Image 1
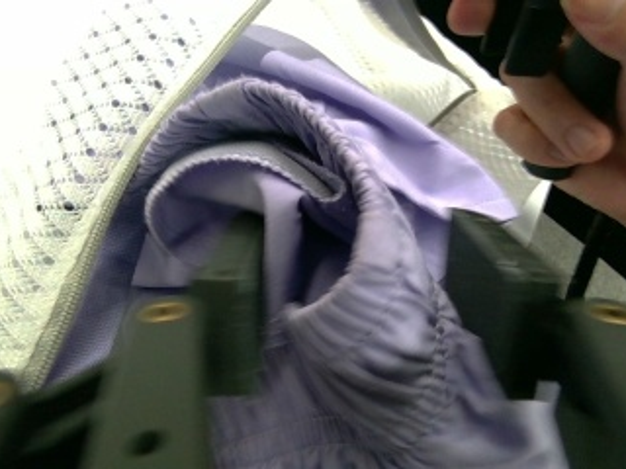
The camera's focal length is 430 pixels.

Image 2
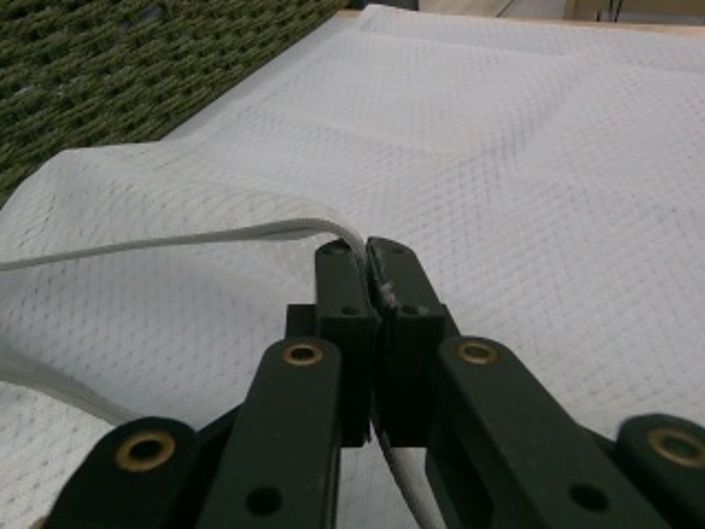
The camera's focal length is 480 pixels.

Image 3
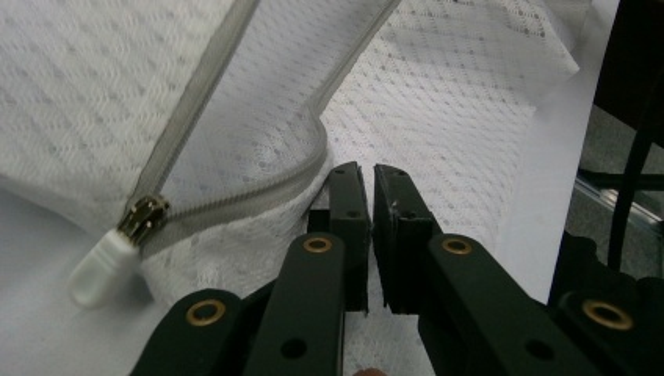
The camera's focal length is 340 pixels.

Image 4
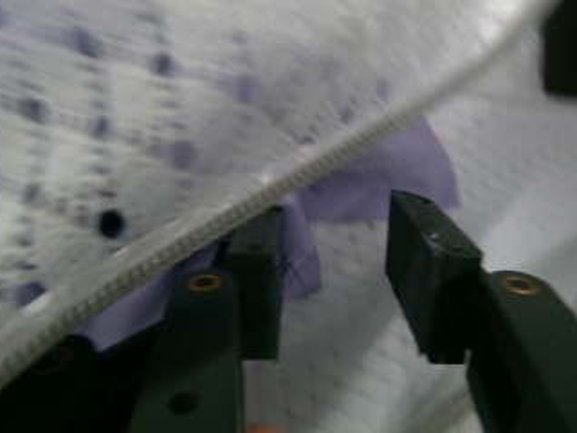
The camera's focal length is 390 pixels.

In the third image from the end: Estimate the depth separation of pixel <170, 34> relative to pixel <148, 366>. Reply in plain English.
Just about 4.9 inches.
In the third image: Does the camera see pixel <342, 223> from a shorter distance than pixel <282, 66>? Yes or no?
yes
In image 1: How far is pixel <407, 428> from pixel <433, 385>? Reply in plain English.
approx 0.5 inches
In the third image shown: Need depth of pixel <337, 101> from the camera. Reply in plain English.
Pixel <337, 101> sits about 5.0 inches away.
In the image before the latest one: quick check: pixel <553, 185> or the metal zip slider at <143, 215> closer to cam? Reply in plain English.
The metal zip slider at <143, 215> sits closer.
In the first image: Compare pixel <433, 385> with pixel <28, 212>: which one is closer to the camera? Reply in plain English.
Pixel <433, 385> is the nearer one.
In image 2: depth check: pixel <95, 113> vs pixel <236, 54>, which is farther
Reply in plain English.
That would be pixel <236, 54>.
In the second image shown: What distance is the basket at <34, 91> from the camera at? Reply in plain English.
Estimated at 9.3 inches.
